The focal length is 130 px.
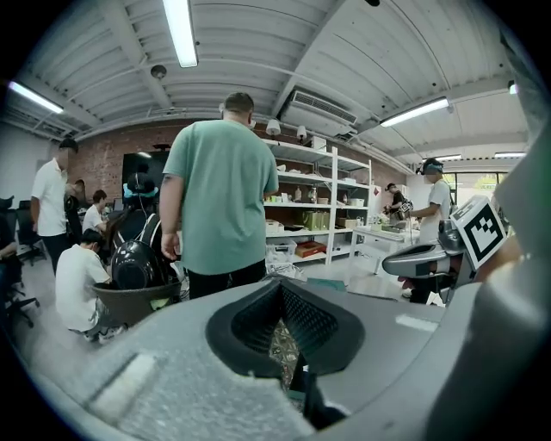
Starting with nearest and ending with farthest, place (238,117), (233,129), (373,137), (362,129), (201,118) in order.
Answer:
(233,129) < (238,117) < (201,118) < (362,129) < (373,137)

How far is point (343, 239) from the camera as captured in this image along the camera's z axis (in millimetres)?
2734

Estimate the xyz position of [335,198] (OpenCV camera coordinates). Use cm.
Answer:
(93.4, -31.4, 198.1)

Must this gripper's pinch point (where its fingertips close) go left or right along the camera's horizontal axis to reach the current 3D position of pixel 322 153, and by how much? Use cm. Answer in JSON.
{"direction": "right", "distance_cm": 68.8}

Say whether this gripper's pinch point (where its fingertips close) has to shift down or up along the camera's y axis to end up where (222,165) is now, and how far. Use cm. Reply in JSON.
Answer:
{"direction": "up", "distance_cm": 27.4}

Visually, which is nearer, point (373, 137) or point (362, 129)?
point (362, 129)

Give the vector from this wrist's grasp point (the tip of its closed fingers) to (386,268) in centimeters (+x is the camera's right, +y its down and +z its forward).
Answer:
(16.6, 2.7, 5.5)

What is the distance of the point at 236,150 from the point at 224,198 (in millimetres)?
226

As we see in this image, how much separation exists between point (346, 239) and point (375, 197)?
1127 mm

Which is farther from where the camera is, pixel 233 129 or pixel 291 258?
pixel 291 258

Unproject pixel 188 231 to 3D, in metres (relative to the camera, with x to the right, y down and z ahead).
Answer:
(-0.380, 0.057, 0.492)

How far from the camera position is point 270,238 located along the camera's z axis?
2.025 m

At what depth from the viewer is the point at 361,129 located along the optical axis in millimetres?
2224

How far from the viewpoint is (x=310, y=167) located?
244.3cm

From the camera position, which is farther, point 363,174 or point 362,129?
point 363,174

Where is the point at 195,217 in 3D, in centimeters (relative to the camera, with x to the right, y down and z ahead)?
(-33.4, -0.2, 48.6)

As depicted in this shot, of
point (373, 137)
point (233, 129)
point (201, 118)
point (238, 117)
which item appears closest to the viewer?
point (233, 129)

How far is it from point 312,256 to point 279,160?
5.738ft

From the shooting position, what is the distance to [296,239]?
2467mm

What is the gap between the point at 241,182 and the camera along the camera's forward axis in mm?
579

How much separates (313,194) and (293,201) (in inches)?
13.70

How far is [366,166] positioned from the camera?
2.137 m

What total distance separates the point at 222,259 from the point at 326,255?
6.310 ft

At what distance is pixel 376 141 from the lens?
8.915ft

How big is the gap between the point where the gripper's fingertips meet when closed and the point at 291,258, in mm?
1746

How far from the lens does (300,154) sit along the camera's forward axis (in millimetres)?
1969

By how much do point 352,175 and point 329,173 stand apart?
0.756 m
